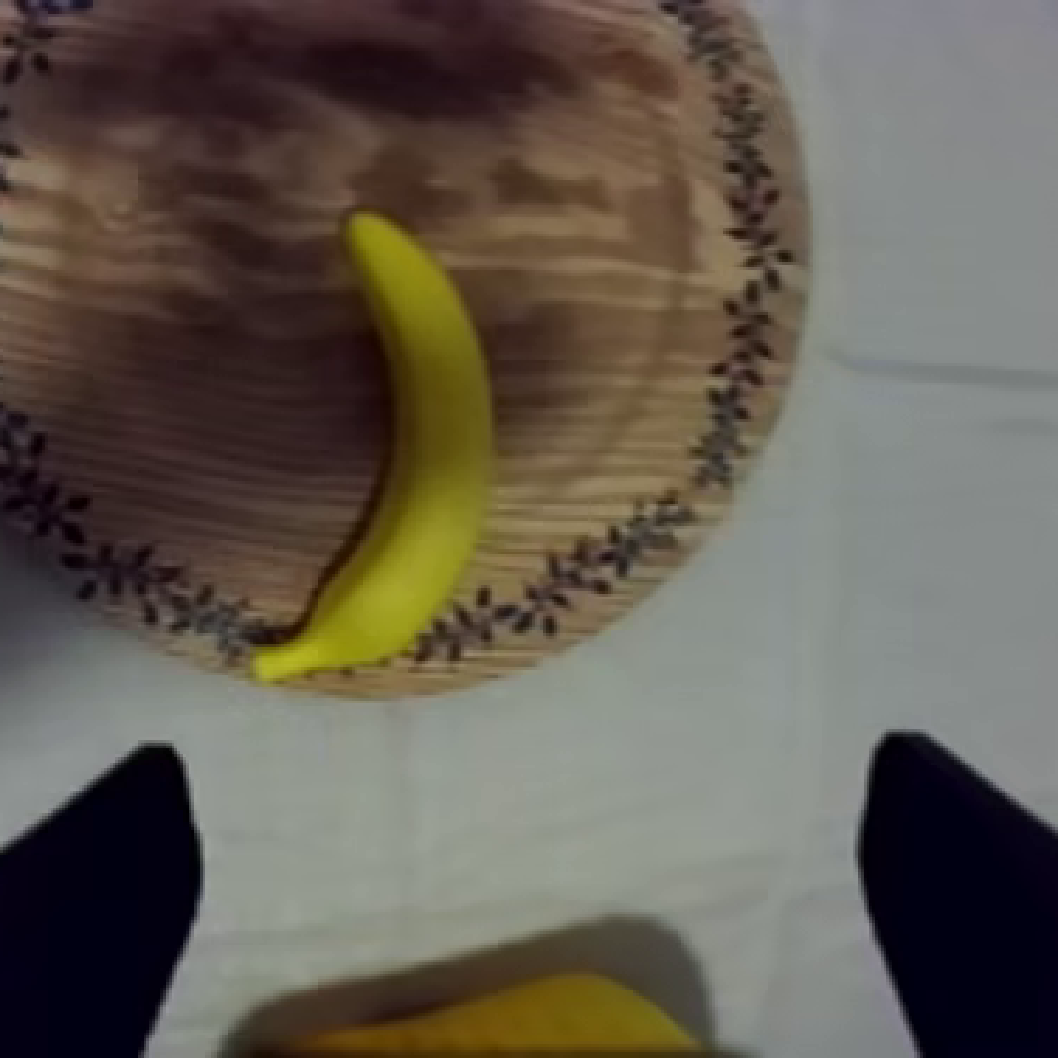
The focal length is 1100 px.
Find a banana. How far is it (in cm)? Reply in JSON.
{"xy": [406, 451], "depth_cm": 32.9}
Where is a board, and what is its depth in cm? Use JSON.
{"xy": [133, 251], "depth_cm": 31.0}
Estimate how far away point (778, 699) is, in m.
0.431
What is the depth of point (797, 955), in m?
0.470
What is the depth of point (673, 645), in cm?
40.8
